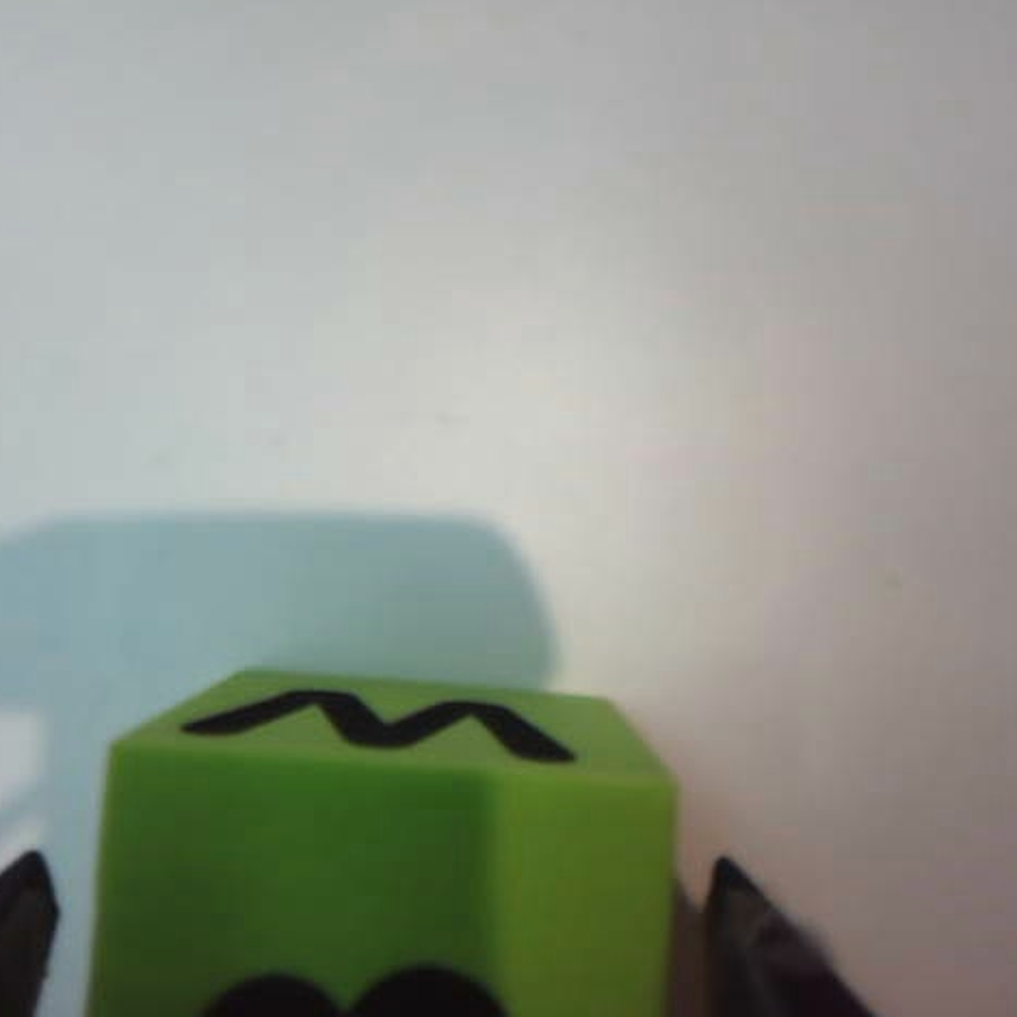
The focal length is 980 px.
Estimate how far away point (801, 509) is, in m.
0.138
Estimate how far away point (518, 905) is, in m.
0.086
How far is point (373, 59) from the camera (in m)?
0.140
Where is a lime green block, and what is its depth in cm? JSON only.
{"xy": [271, 844], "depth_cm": 8.6}
